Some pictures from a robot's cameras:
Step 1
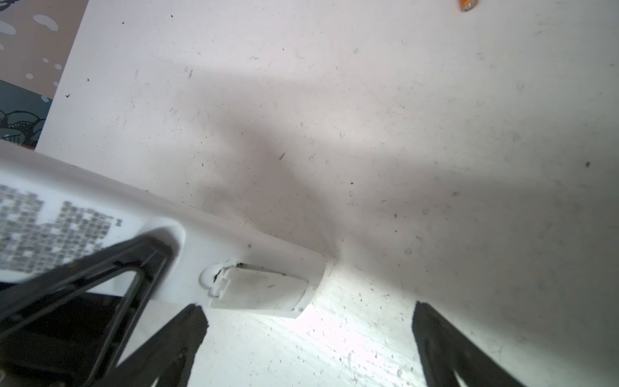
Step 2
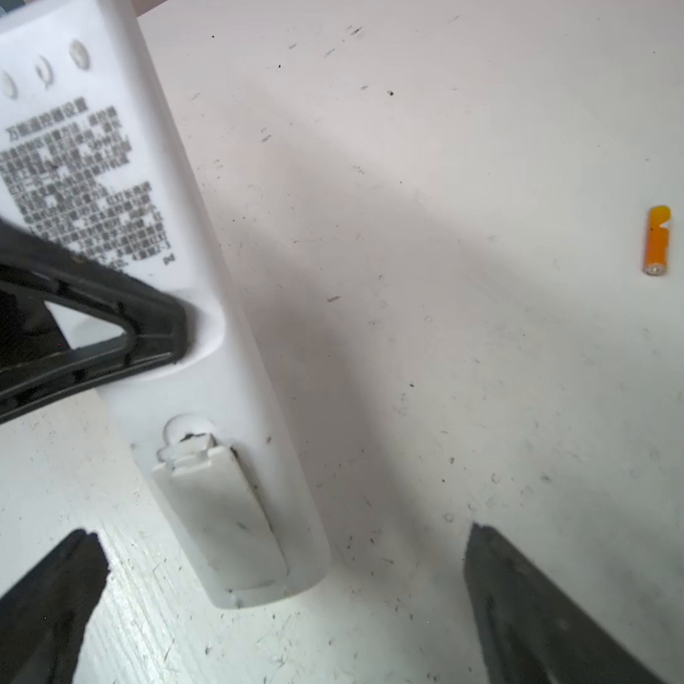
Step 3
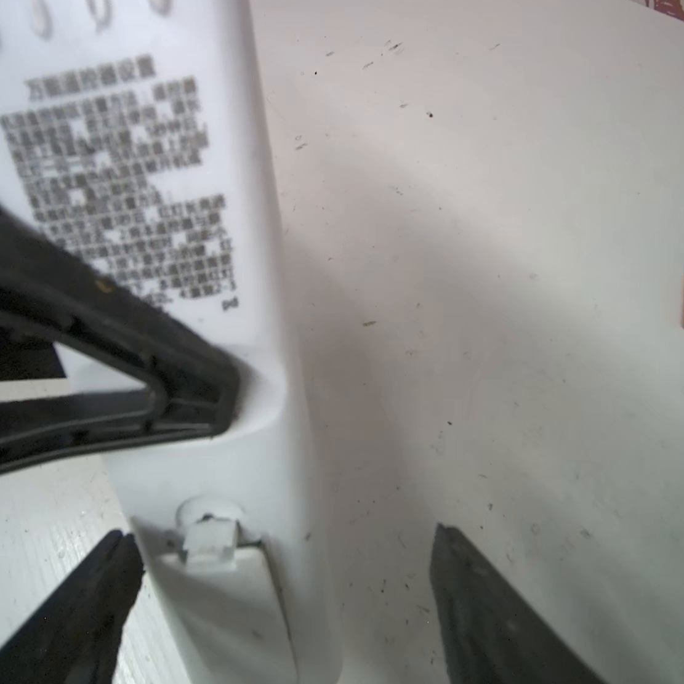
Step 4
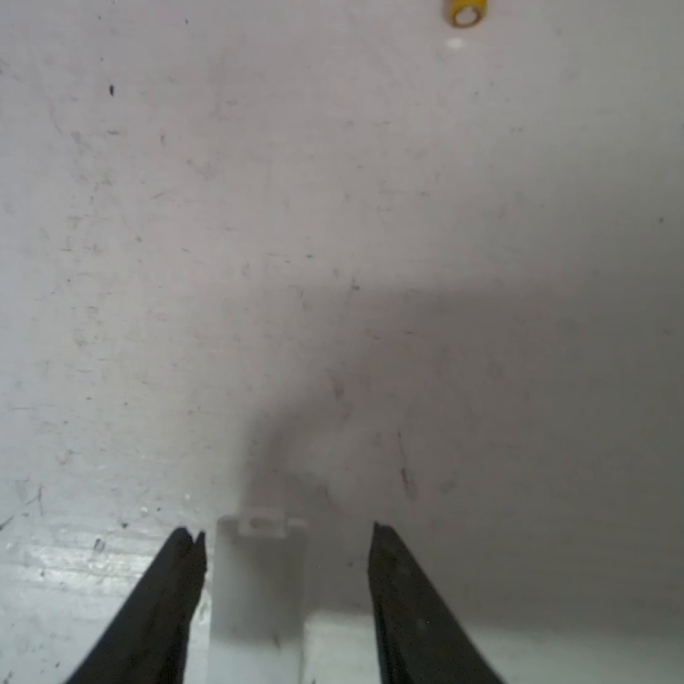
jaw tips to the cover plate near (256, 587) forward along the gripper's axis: 10 millimeters.
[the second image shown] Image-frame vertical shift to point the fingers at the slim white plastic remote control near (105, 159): Up.
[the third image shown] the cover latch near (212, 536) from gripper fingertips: 15 millimeters.
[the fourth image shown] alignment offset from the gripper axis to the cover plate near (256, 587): 6 millimeters to the left and 30 millimeters down.
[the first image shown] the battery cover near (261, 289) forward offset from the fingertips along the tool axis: 30 millimeters.
